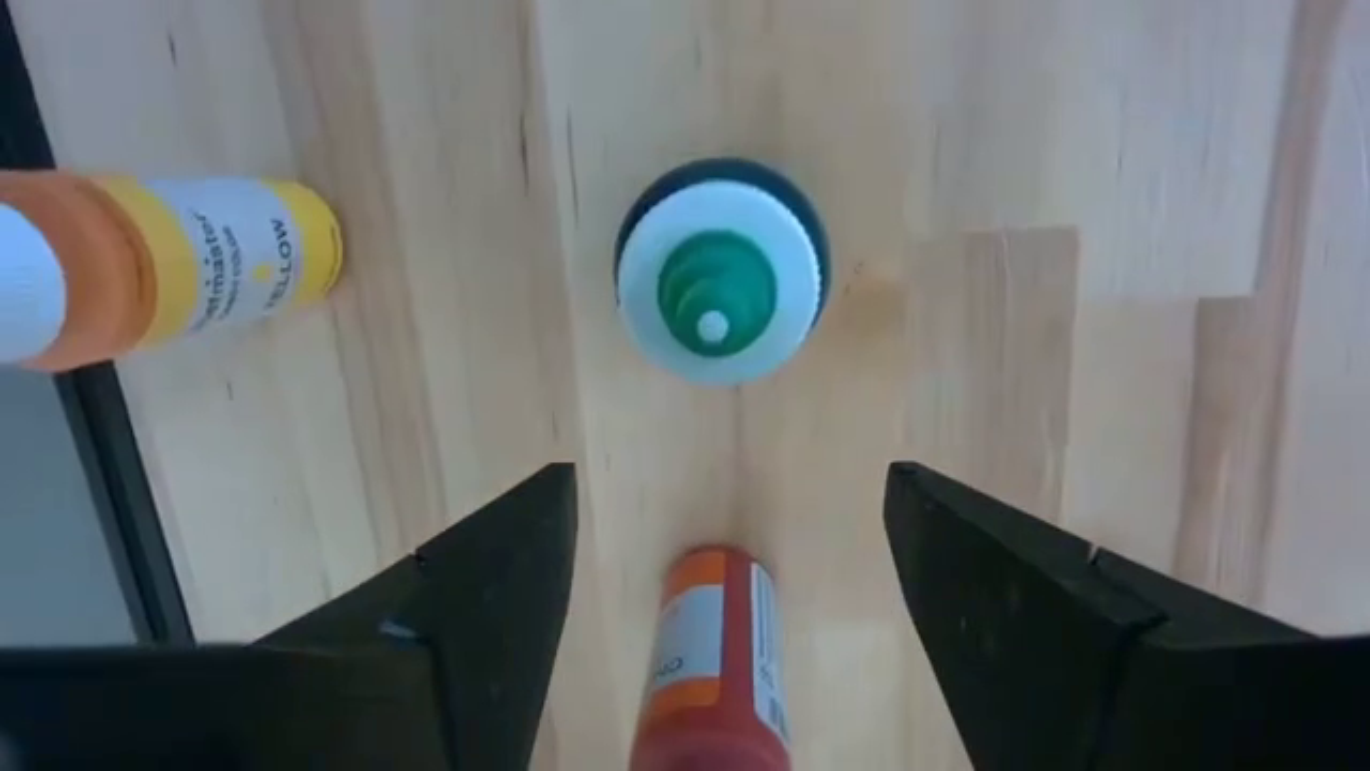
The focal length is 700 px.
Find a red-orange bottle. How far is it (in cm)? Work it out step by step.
Position in the image: (713, 656)
Edges: (651, 658), (780, 658)
Size in pixels = 780 - 651 = 129 px
Actual size ~ 3.1 cm
Distance = focal length * actual size / size in pixels = 700 * 3.1 / 129 = 16.8 cm
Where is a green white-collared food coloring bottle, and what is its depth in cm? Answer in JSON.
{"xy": [720, 270], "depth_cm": 13.1}
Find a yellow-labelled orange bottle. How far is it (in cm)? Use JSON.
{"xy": [185, 253], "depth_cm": 13.6}
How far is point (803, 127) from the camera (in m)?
0.17
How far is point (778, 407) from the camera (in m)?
0.19
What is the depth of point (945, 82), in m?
0.17
